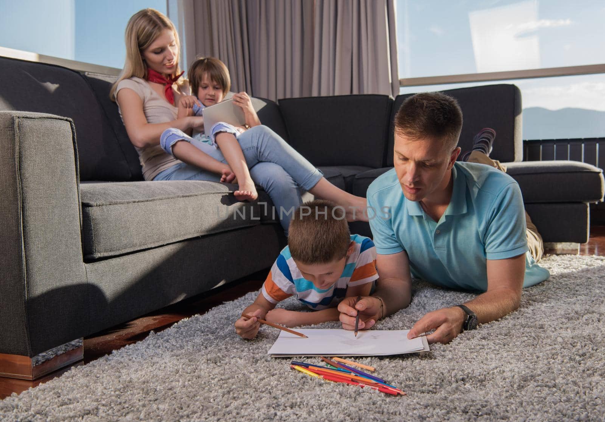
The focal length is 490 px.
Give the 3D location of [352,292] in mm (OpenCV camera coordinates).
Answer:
(134, 217, 1307)

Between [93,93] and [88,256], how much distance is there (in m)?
1.09

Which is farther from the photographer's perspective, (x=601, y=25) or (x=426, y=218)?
(x=601, y=25)

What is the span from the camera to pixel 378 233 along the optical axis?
1435mm

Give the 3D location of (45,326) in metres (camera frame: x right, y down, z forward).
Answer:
(-0.55, 0.25, 1.05)

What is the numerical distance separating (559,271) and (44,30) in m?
2.74

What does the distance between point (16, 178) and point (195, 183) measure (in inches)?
25.8

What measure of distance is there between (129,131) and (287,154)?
0.63 m

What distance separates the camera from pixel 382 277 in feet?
4.66

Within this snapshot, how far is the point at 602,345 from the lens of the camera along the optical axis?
1.05 m

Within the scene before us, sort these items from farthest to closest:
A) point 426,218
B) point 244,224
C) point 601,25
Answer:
point 601,25 > point 244,224 > point 426,218

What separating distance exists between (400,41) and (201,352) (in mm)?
3571

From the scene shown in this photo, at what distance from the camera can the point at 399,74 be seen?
407 cm

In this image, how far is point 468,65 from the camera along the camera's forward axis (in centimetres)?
387

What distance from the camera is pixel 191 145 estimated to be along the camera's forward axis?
6.05 ft

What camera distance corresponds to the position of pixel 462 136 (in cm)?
271

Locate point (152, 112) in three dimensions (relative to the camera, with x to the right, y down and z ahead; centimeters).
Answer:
(-62, -41, 204)

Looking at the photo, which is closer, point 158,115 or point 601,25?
point 158,115

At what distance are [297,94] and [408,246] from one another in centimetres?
282

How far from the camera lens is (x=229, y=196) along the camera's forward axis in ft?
5.58

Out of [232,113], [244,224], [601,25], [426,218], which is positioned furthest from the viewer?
[601,25]

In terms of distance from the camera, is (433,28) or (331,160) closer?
(331,160)

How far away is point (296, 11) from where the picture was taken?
3.95 metres
